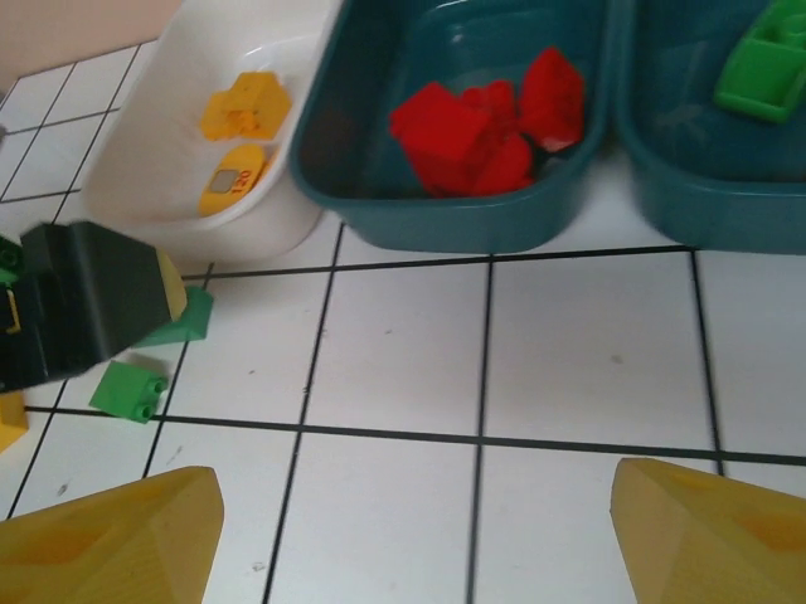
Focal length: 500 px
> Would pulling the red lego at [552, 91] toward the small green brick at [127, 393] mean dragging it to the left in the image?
Yes.
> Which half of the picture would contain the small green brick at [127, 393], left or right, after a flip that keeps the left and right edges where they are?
Left.
